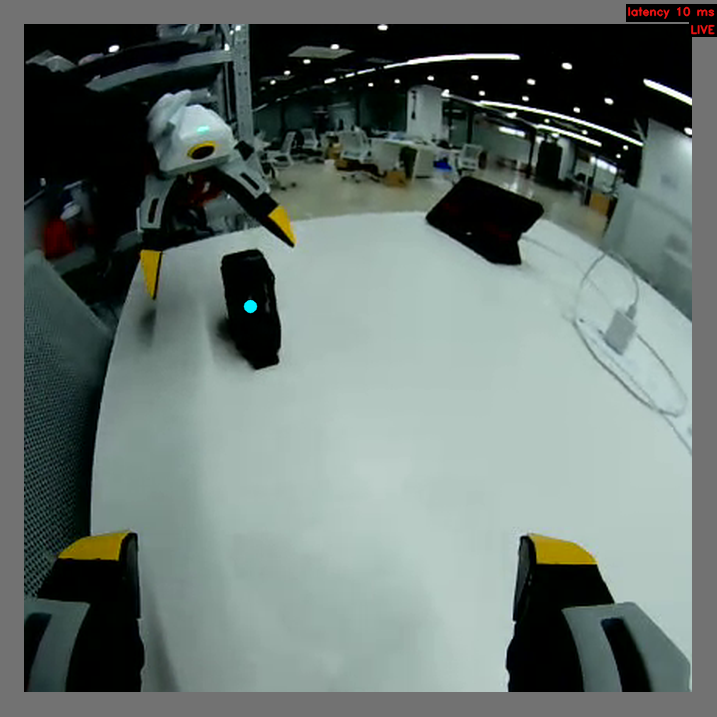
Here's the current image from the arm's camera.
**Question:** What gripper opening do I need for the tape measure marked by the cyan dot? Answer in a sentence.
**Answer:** The tape measure marked by the cyan dot has a width of 4.8 centimetres.

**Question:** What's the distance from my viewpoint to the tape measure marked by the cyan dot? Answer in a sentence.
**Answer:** Seen from the camera, the tape measure marked by the cyan dot lies at a depth of 29.2 centimetres.

